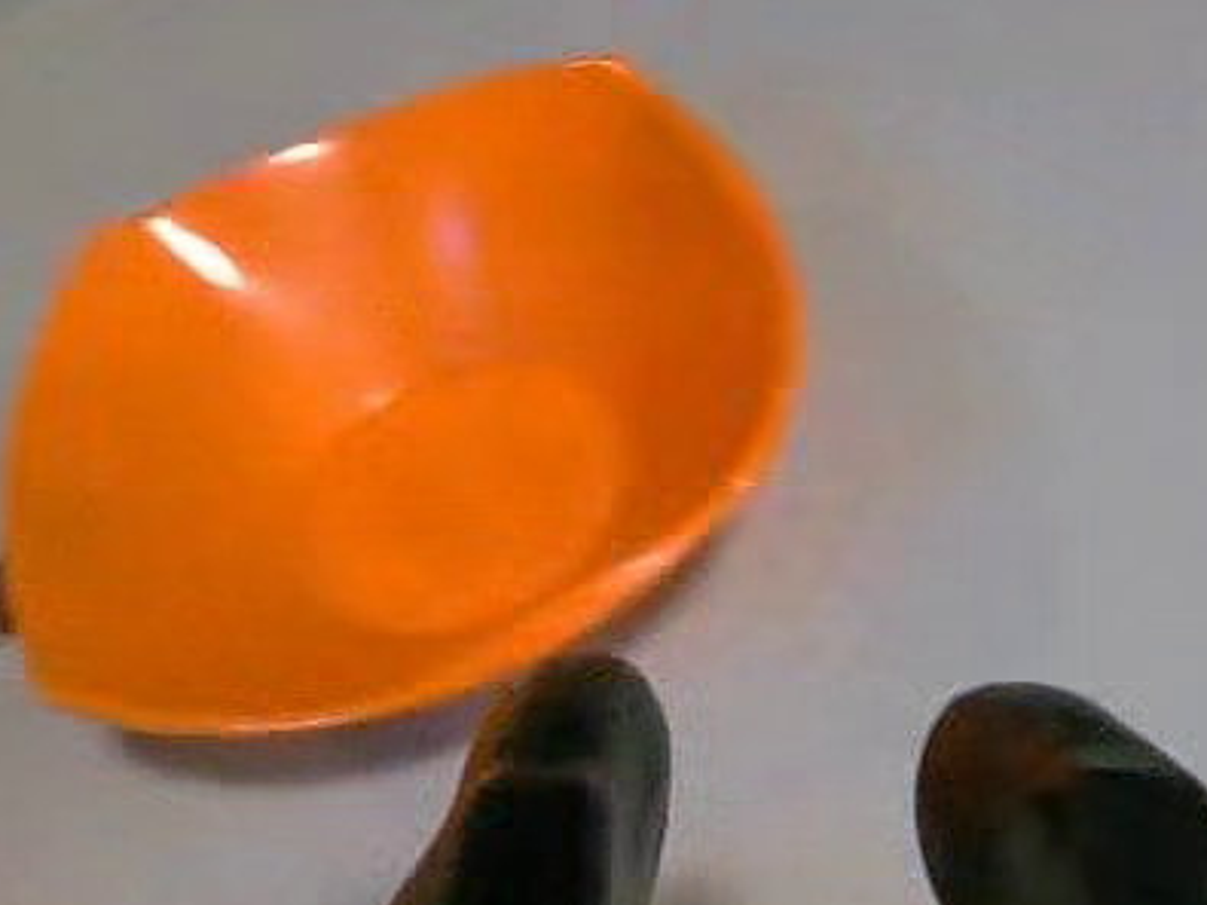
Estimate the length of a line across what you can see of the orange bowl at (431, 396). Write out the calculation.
Actual size ≈ 18.9 cm
Endpoints: (8, 566), (788, 254)
Apparent size = sqrt((788 - 8)^2 + (566 - 254)^2) = 840 px
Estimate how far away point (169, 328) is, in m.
0.314
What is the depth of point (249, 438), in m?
0.322
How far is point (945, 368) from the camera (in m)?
0.303
